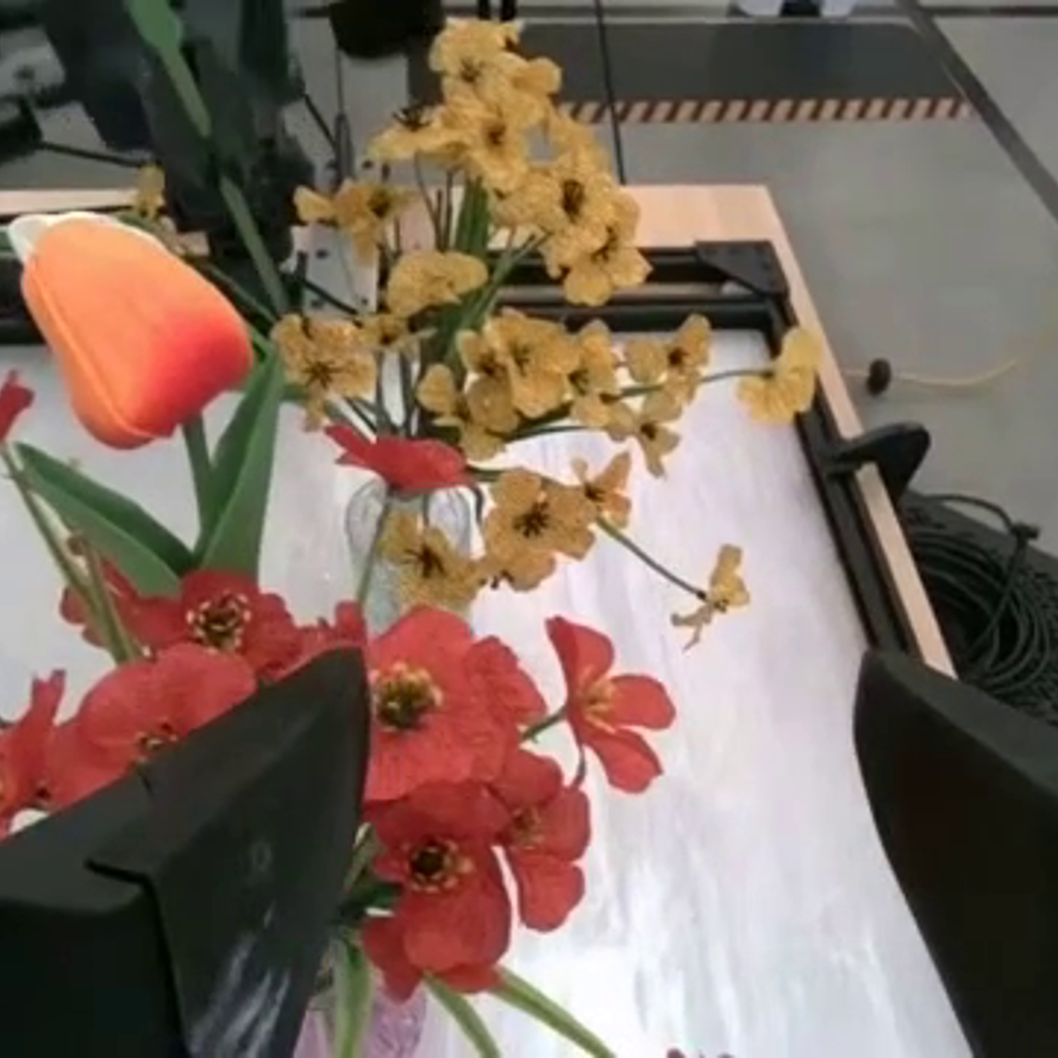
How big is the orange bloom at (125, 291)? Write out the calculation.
Actual size ~ 4.2 cm
Edges: (90, 212), (184, 422)
Size in the image = sqrt((184 - 90)**2 + (422 - 212)**2) = 230 px
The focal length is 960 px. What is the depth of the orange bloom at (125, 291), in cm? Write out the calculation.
Distance from the camera = focal length * actual size / size in the image = 960 * 4.2 / 230 = 17.5 cm
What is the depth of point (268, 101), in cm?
31.4
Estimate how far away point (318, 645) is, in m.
0.193
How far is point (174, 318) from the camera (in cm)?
17.6
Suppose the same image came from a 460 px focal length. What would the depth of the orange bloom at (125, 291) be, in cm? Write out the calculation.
Distance from the camera = focal length * actual size / size in the image = 460 * 4.2 / 230 = 8.4 cm
